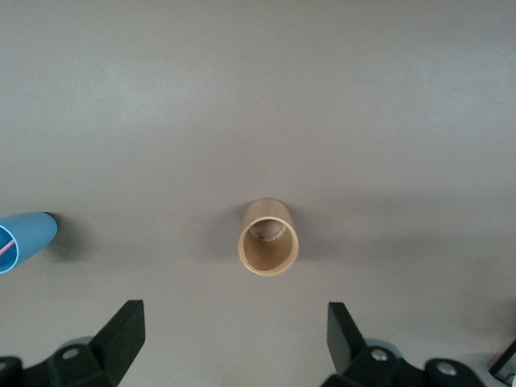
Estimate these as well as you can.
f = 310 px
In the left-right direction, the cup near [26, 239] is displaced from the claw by 33.1 cm left.
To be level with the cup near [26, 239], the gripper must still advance 29.2 cm.
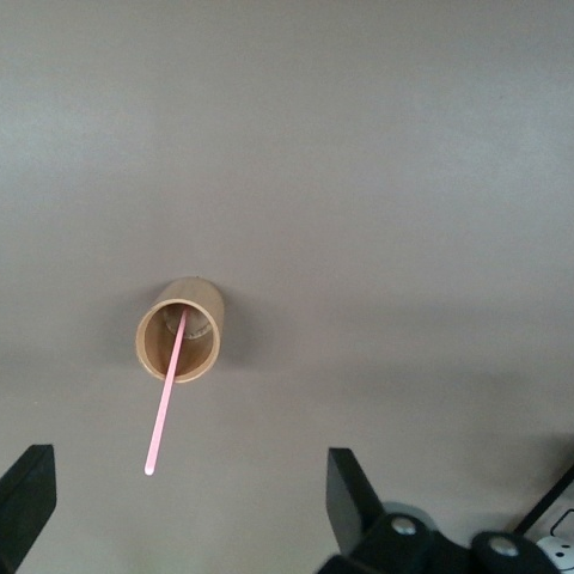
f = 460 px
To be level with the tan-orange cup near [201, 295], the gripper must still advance 30.5 cm.
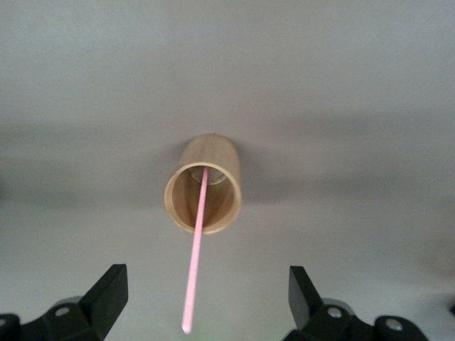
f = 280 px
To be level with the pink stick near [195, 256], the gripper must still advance 10.0 cm.
